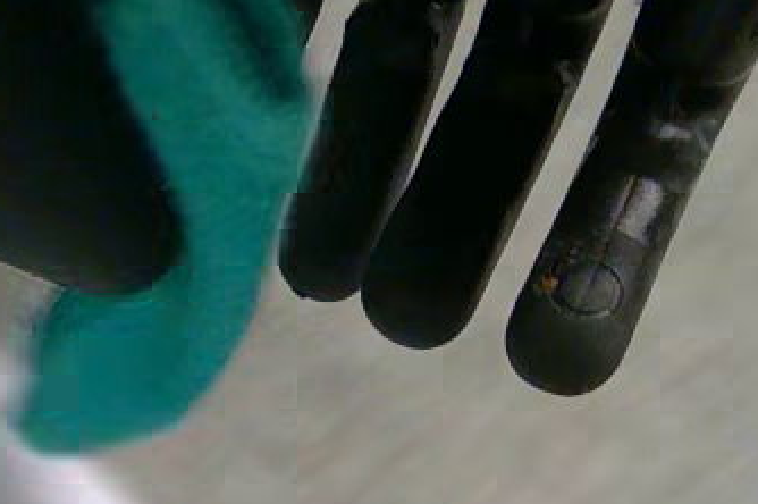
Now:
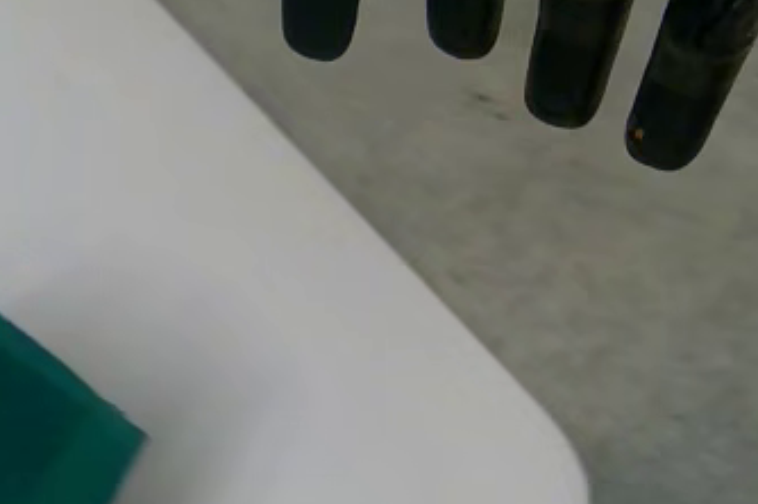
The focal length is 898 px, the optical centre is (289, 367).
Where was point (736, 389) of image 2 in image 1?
out of view
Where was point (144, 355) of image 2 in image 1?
out of view
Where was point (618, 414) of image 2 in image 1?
out of view
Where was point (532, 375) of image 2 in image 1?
out of view
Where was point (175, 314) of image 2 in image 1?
out of view
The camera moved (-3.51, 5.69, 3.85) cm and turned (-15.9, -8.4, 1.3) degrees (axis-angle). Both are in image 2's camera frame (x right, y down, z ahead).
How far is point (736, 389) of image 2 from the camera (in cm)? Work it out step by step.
Same point in image 1: out of view, so can't triangulate
Depth by eye: about 60.0 cm
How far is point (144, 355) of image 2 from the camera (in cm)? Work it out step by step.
Same point in image 1: out of view, so can't triangulate
Depth by eye: about 36.5 cm
